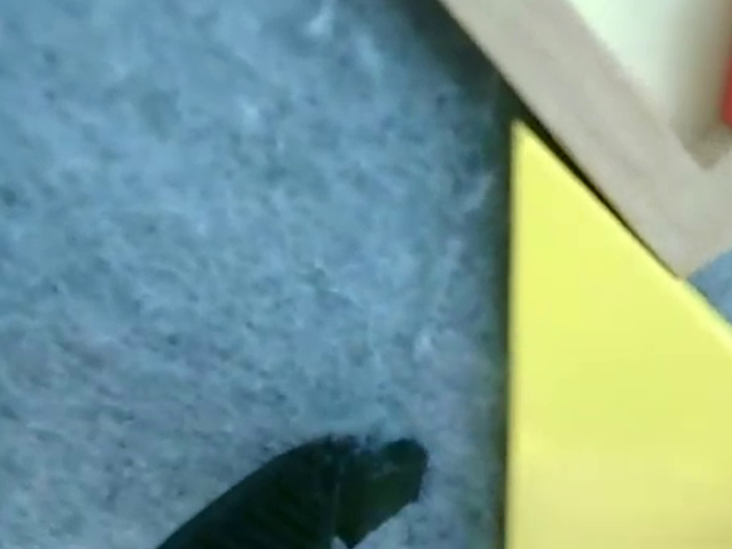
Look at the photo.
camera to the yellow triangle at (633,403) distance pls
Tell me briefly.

Maybe 3 inches.

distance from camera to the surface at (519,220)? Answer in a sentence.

That's 3 inches.

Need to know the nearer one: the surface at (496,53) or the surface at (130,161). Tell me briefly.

Should be the surface at (496,53).

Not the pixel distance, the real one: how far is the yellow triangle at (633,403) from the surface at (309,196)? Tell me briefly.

About 2 inches, straight-line.

